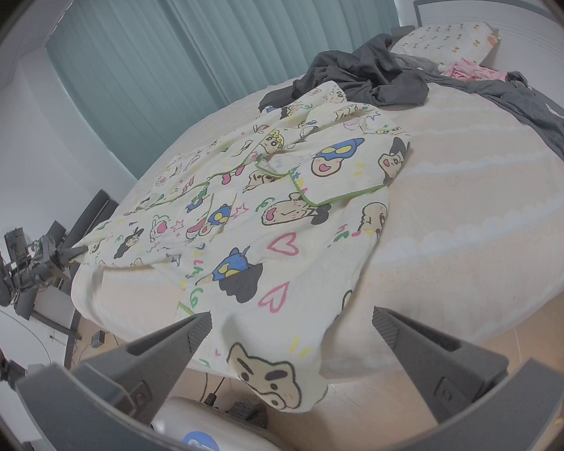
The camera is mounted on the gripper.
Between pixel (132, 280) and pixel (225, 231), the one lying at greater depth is pixel (132, 280).
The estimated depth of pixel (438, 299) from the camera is 8 cm.
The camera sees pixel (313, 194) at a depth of 14 cm.
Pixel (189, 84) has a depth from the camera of 118 cm.
